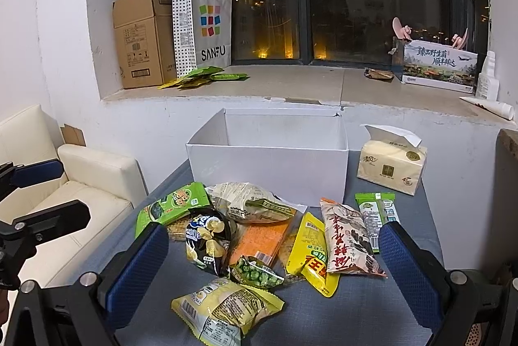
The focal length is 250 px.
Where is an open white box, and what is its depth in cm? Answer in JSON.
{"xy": [271, 167], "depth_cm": 42.6}
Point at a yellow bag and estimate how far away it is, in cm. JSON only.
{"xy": [226, 311], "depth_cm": 22.8}
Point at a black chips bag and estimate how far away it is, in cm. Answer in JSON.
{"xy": [205, 237], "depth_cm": 31.9}
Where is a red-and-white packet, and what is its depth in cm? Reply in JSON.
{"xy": [347, 242], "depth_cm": 30.6}
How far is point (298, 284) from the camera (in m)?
0.309
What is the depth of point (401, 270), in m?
0.084
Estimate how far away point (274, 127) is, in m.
0.609
